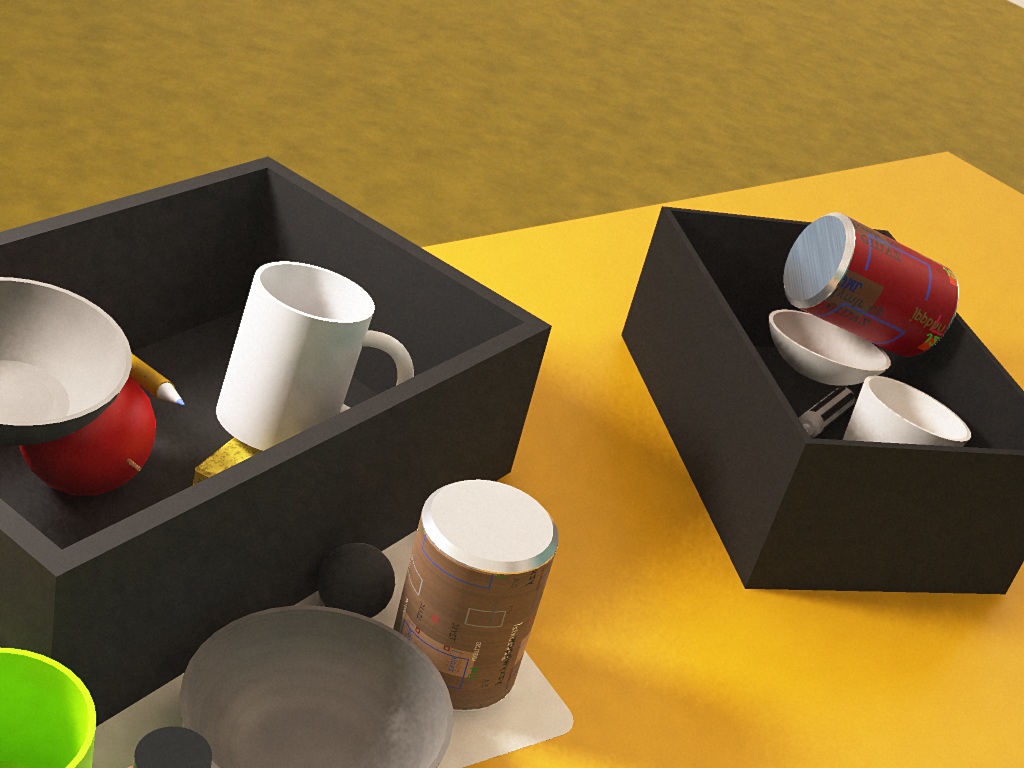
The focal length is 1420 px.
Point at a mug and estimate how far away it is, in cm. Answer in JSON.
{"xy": [298, 353], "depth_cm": 81.3}
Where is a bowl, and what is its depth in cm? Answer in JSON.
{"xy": [827, 346], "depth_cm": 107.4}
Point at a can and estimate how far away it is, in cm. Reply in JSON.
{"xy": [477, 586], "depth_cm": 72.3}
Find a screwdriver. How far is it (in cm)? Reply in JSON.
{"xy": [827, 411], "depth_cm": 108.8}
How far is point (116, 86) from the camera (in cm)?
283.8
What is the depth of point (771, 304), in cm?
116.7
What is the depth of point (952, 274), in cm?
104.1
